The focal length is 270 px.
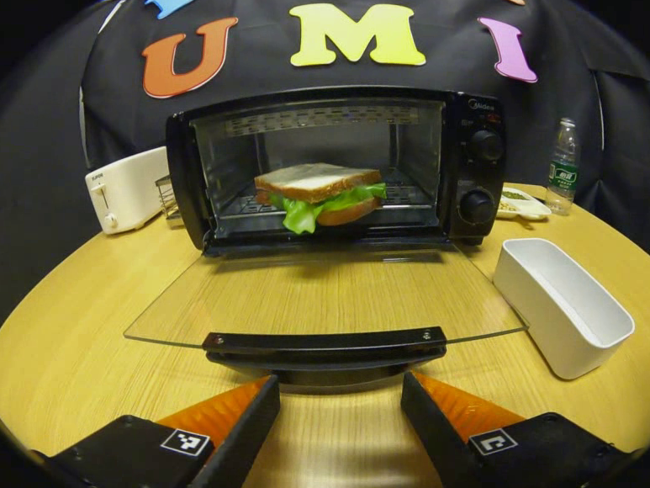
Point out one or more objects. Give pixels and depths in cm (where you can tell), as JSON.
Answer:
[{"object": "sandwich", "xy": [319, 195], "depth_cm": 23.8}, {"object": "white tray", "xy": [562, 306]}, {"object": "door handle", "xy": [325, 342], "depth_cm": 13.2}, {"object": "table", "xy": [61, 352]}, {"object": "open oven", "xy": [335, 162]}]

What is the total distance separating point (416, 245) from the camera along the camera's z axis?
10.95 inches

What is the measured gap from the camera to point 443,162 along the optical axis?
0.232 m

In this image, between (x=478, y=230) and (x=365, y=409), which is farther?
(x=478, y=230)

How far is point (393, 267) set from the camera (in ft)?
0.895

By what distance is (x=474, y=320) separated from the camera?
18.6cm

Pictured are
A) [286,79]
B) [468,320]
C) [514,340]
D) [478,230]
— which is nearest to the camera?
[514,340]

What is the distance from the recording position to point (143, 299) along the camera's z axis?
0.252m

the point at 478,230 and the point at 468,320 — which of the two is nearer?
the point at 468,320

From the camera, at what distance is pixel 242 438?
0.252ft

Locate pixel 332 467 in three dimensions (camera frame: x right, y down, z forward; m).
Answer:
(0.001, 0.136, 0.096)

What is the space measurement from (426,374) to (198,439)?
14.6 cm

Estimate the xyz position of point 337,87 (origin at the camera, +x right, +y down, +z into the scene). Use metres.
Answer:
(0.008, -0.160, 0.201)

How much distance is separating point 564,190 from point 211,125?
0.566 meters

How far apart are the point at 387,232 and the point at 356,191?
0.059 m

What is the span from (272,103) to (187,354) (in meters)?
0.254

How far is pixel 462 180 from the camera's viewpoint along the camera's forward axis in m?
0.234

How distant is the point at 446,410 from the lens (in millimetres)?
88
